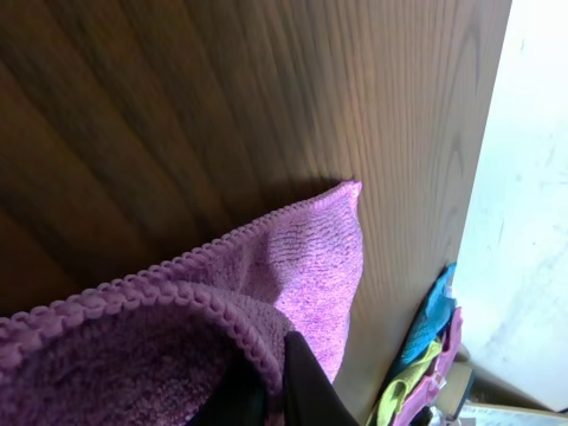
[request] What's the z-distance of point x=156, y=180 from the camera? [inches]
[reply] About 3.2 in from the camera.
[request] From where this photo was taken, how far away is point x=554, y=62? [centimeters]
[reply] About 36.3 cm from the camera.
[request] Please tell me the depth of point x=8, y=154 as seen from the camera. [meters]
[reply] About 0.056 m.
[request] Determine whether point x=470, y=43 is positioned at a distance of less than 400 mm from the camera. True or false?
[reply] true
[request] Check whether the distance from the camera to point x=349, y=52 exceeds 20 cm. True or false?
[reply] false
